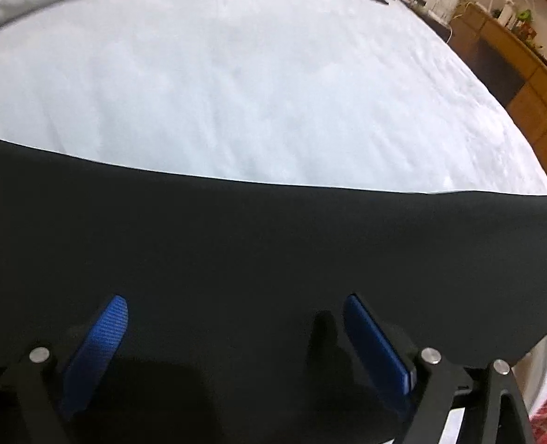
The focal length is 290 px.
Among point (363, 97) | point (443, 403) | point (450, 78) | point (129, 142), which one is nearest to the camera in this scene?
point (443, 403)

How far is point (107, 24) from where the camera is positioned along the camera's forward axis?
1.034 ft

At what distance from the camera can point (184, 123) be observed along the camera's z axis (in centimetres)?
23.4

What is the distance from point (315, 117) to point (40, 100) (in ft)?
0.973

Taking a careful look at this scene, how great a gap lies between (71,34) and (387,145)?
18.61 inches

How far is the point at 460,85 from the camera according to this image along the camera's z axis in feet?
1.749

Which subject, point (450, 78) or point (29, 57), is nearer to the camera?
point (29, 57)

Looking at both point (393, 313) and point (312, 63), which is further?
point (312, 63)

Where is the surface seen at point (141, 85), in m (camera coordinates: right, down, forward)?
(-0.132, -0.144, 0.250)

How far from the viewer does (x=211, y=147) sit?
0.743ft

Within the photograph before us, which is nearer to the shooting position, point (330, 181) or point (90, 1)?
point (330, 181)

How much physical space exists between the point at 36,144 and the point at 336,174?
27.1cm

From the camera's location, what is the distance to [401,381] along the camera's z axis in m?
0.065

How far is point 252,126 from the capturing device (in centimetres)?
25.4

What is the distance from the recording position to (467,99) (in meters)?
0.493

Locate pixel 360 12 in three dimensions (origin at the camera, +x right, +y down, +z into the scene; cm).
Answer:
(26.6, -58.1, 62.1)

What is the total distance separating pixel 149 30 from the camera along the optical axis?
32.0cm

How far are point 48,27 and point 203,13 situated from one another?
10.98 inches

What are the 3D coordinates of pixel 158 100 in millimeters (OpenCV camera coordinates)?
(-108, -119, 243)

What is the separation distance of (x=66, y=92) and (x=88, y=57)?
0.272 feet

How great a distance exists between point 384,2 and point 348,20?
0.525 meters

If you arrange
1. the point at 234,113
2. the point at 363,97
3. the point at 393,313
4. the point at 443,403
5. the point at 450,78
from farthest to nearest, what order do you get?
the point at 450,78 → the point at 363,97 → the point at 234,113 → the point at 393,313 → the point at 443,403

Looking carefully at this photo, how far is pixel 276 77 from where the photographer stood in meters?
0.315
